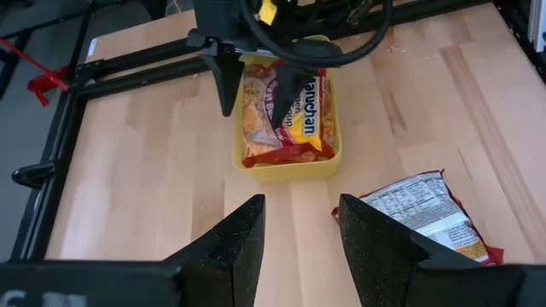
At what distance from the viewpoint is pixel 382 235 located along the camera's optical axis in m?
0.071

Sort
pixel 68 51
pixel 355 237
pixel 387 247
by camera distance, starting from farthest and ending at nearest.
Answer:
pixel 68 51
pixel 355 237
pixel 387 247

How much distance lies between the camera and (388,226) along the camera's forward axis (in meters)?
0.076

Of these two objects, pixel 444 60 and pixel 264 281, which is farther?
pixel 444 60

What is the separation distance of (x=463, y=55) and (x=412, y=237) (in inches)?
16.15

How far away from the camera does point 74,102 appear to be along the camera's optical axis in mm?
511

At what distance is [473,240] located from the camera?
256 mm

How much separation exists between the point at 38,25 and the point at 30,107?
2.841ft

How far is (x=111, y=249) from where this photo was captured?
385 mm

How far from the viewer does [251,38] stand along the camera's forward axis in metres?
0.276

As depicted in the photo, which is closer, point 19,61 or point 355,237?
point 355,237

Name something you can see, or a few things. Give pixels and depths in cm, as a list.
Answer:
- yellow bin [287,169]: 31.2 cm
- dark red packet [286,115]: 30.0 cm

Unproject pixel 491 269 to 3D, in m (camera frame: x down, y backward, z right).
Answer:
(0.016, -0.040, 0.031)

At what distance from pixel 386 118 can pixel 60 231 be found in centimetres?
50.5

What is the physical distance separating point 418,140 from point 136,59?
1.615 ft

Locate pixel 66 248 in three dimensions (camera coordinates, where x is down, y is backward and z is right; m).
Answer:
(0.137, -0.403, -0.308)

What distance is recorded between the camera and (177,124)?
0.450 metres

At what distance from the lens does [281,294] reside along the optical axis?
312mm
